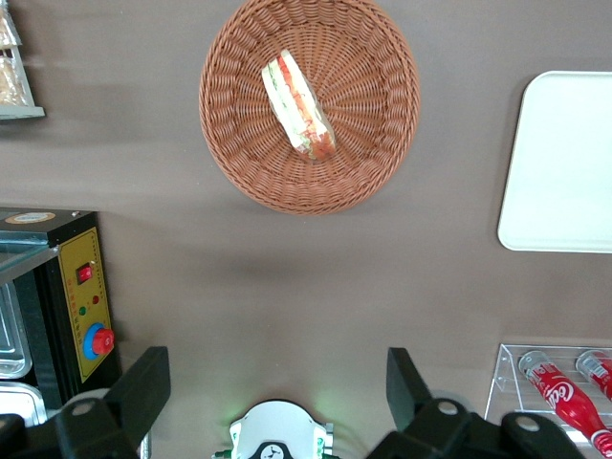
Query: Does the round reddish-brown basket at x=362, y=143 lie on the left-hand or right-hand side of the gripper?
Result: right
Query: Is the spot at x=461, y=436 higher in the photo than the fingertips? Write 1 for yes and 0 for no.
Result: 0
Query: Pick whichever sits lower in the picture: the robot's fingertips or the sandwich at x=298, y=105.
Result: the robot's fingertips
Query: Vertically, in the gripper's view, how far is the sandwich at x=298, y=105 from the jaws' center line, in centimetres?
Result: up 15.9
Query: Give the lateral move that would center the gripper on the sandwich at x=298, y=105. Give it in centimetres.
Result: right 0.2
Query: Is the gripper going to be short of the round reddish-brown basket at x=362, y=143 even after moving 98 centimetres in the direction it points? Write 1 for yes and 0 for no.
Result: 0
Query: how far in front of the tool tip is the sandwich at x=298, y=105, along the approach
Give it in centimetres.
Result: 31.9
